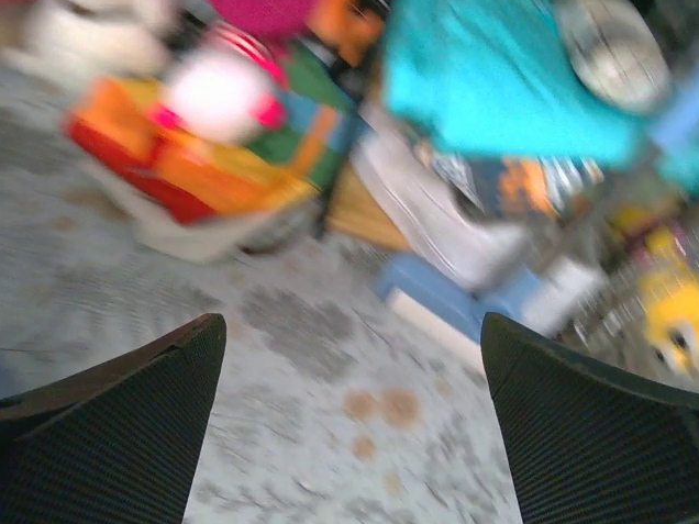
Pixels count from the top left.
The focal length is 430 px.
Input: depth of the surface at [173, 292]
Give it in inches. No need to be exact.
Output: 16
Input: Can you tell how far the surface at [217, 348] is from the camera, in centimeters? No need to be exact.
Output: 14
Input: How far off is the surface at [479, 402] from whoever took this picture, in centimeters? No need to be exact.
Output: 44
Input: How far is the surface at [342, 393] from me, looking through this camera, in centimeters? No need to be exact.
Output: 41
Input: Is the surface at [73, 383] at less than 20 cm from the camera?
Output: Yes
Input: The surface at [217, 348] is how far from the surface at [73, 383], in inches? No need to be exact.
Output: 2
